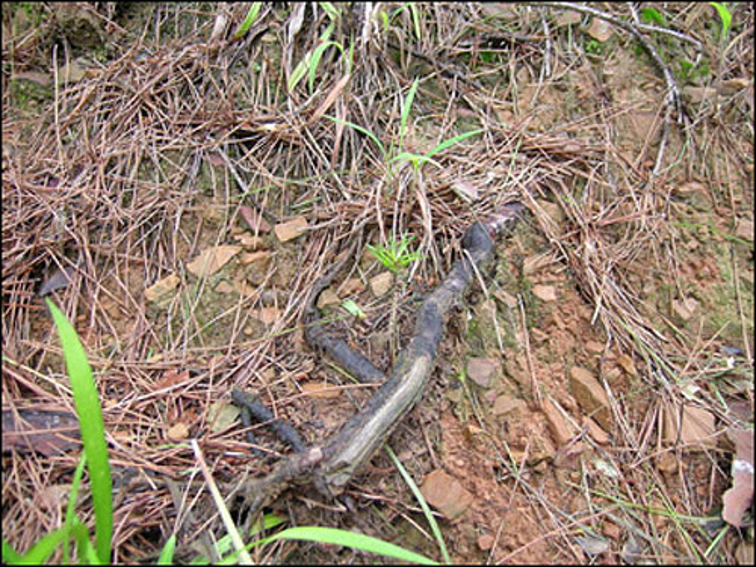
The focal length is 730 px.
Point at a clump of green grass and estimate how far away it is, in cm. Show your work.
Location: (395, 253)
Endpoints: (371, 253), (418, 253)
Apparent span = 418 - 371 = 47 px
Physical span ≈ 5.1 cm
Depth = focal length · physical span / apparent span = 730 · 5.1 / 47 = 79.2 cm
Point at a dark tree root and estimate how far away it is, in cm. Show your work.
Location: (392, 392)
Endpoints: (250, 519), (516, 204)
Apparent span = √((516 - 250)² + (519 - 204)²) = 412 px
Physical span ≈ 42.0 cm
Depth = focal length · physical span / apparent span = 730 · 42.0 / 412 = 74.4 cm
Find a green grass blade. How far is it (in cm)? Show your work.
Location: (407, 111)
Endpoints: (399, 147), (415, 79)
Apparent span = √((415 - 399)² + (147 - 79)²) = 70 px
Physical span ≈ 8.3 cm
Depth = focal length · physical span / apparent span = 730 · 8.3 / 70 = 86.6 cm
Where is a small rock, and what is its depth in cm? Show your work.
Location: (590, 395)
Endpoints: (573, 366), (610, 428)
Apparent span = √((610 - 573)² + (428 - 366)²) = 72 px
Physical span ≈ 7.9 cm
Depth = focal length · physical span / apparent span = 730 · 7.9 / 72 = 80.1 cm
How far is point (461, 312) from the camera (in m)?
0.845
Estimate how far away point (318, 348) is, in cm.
83.7
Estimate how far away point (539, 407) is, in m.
0.803
